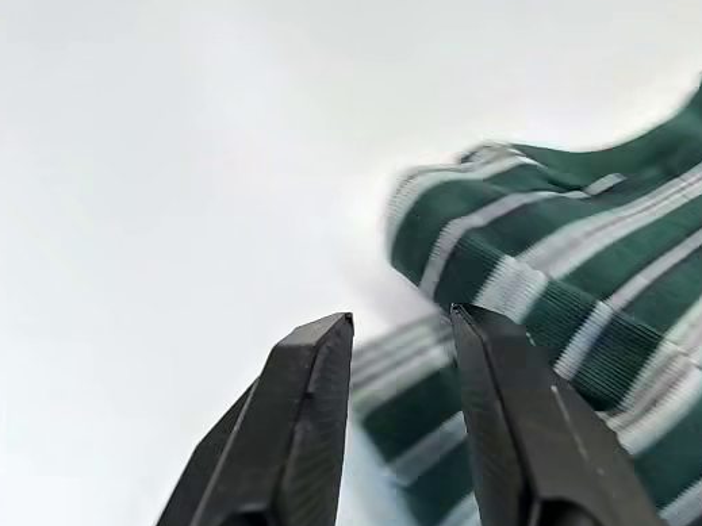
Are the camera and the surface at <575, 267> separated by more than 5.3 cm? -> yes
